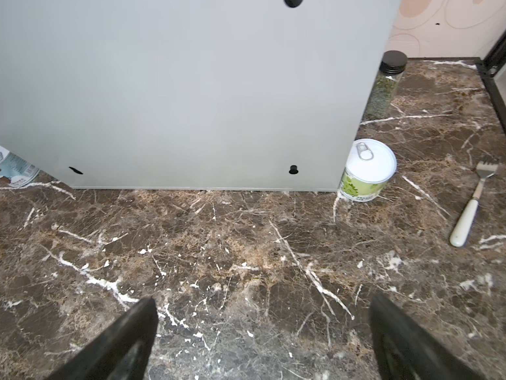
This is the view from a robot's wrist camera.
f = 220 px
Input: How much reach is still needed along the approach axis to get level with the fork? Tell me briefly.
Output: The fork: 228 mm.
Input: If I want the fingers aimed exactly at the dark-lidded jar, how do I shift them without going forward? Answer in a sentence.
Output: 221 mm right and 59 mm up should do it.
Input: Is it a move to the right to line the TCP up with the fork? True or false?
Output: true
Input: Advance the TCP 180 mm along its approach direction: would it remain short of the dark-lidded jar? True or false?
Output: true
